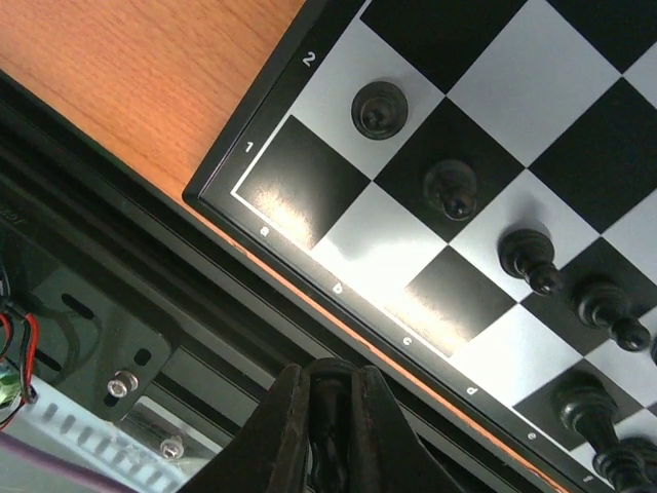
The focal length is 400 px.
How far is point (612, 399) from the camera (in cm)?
13.8
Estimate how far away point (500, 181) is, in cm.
11.8
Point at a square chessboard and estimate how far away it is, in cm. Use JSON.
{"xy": [532, 91], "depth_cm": 10.8}
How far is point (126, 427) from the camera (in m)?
0.208
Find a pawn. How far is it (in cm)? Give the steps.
Location: (526, 251)
Endpoints: (504, 270), (553, 257)
Apparent size = √((553 − 504)² + (270 − 257)²) = 51 px
Real size ≈ 1.4 cm
Distance = focal length × real size / apparent size = 400 × 1.4 / 51 = 11.0 cm
